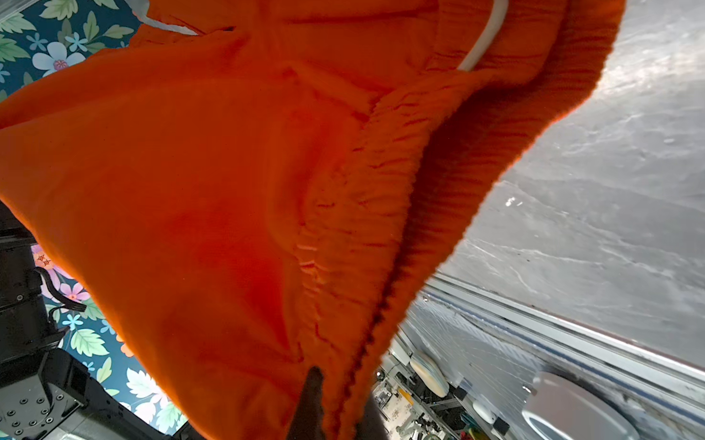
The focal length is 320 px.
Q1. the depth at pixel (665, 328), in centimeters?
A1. The depth is 20.9 cm.

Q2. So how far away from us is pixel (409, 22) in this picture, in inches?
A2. Around 5.3 in.

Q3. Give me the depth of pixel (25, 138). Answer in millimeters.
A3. Pixel (25, 138) sits about 215 mm away.

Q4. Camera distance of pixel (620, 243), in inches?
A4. The depth is 7.3 in.

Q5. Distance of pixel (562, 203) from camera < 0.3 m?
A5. Yep.

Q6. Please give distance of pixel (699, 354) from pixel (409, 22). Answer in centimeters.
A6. Best guess: 24.7 cm.

